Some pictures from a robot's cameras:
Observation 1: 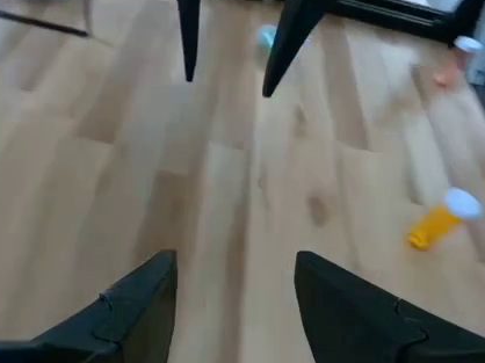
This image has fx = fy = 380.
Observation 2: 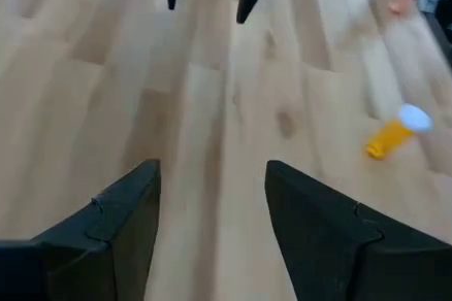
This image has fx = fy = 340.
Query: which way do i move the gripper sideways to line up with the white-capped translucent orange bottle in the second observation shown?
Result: Right
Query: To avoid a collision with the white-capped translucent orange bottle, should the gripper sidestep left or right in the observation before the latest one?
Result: Left
